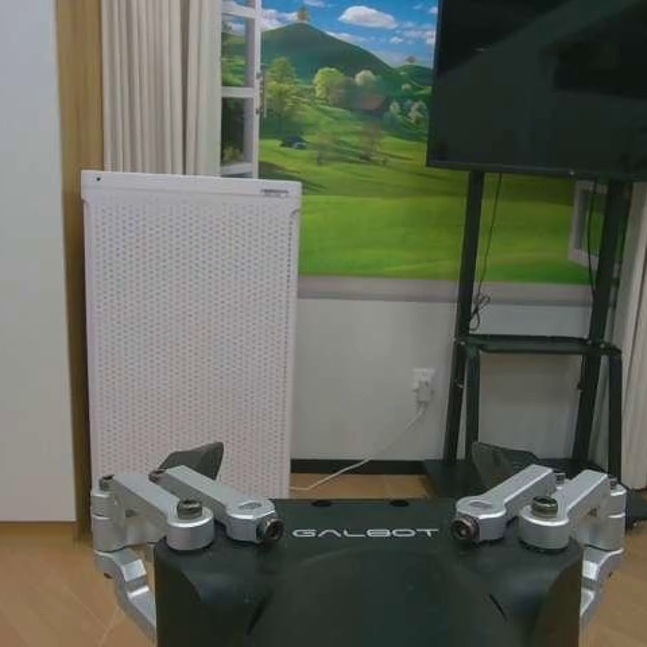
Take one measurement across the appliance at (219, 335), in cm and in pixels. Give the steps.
Real size ~ 53.7 cm
Opposite edges: (88, 331), (294, 338)
Size in pixels = sqrt((294 - 88)**2 + (338 - 331)**2) = 206 px
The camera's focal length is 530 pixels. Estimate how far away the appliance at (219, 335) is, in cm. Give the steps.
Distance from the camera = focal length * real size / size in pixels = 530 * 53.7 / 206 = 138.2 cm
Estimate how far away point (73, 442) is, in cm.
146.0
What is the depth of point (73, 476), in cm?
147.5
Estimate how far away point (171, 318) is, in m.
1.386
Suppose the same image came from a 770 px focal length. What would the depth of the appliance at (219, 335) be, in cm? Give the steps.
Distance from the camera = focal length * real size / size in pixels = 770 * 53.7 / 206 = 200.7 cm
